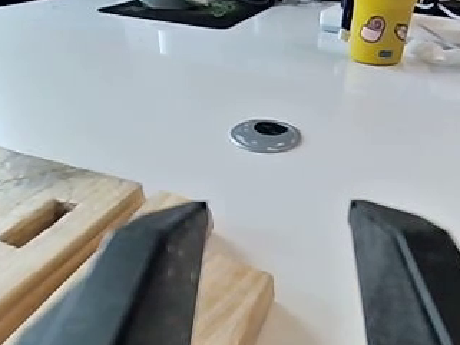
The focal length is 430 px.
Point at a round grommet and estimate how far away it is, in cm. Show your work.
Position in the image: (254, 135)
Opposite edges: (231, 135), (300, 135)
Size in pixels = 300 - 231 = 69 px
Actual size ≈ 5.5 cm
Distance from the camera = focal length * actual size / size in pixels = 430 * 5.5 / 69 = 34.3 cm
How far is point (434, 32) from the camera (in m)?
0.59
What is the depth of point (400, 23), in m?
0.52
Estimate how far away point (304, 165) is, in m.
0.32
